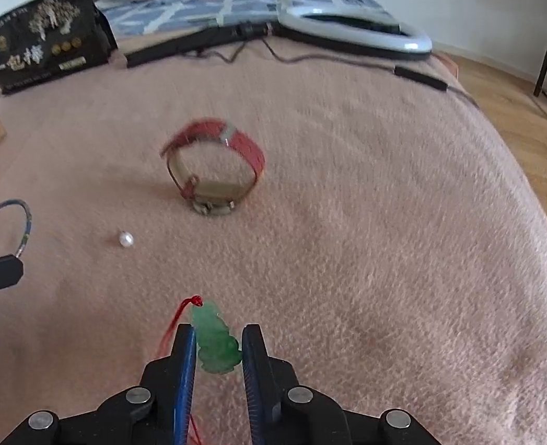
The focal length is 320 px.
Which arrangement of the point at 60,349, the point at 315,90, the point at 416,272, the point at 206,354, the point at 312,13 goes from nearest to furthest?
the point at 206,354 → the point at 60,349 → the point at 416,272 → the point at 315,90 → the point at 312,13

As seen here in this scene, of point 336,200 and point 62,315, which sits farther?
point 336,200

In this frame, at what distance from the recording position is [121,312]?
155 millimetres

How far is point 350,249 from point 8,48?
0.584 m

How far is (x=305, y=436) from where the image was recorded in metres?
0.062

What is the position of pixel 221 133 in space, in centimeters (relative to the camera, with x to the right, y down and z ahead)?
(-2.7, -4.9, 16.9)

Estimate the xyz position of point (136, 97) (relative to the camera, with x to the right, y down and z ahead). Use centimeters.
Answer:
(-14.5, -14.2, 31.3)

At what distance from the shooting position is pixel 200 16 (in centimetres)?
59.4

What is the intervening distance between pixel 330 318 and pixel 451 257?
91mm

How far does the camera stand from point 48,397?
0.392 ft

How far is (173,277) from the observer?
6.69 inches

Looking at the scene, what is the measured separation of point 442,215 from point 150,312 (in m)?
0.195

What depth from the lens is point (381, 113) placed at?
27.9cm

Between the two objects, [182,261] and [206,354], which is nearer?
[206,354]

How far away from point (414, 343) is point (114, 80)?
16.73 inches

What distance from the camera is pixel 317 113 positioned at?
0.276m

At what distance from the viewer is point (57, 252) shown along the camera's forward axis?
0.590 ft

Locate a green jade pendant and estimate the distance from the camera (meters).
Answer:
(216,340), 0.115 meters
